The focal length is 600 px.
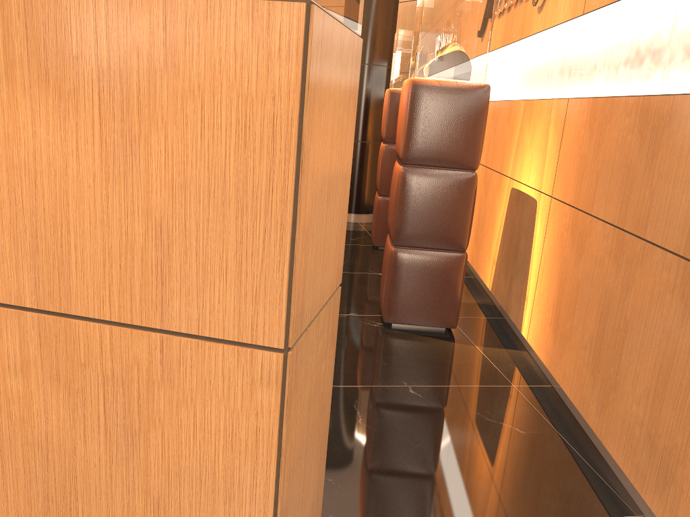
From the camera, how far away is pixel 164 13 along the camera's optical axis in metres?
0.85

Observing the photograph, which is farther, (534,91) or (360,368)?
(534,91)

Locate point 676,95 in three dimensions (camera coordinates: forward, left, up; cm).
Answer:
(205, -114, 56)

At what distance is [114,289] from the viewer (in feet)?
3.19

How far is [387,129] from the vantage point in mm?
5431

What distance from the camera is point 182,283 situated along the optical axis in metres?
0.95

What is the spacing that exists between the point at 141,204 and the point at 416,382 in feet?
7.51

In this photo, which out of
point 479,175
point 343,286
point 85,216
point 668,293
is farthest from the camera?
point 479,175

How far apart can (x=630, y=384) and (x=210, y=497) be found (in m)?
1.73

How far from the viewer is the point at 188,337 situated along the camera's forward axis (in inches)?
38.3

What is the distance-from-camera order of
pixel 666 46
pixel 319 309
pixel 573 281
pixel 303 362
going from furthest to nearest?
pixel 573 281, pixel 666 46, pixel 319 309, pixel 303 362

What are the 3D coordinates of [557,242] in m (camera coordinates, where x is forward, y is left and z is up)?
(3.06, -1.09, 0.08)

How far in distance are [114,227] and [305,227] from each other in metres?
0.30

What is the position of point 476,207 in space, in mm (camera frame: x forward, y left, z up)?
(5038, -1105, 429)

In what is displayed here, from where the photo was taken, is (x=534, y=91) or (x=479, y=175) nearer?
(x=534, y=91)

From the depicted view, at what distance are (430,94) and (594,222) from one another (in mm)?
1210

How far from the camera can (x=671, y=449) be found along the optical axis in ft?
6.22

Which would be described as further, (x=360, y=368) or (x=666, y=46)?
(x=360, y=368)

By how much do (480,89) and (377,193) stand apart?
2.59 meters

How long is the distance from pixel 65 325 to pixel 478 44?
2909 millimetres

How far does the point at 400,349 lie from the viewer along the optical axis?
340 cm

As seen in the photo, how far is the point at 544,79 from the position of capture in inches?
138

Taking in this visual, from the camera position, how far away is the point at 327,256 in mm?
1125
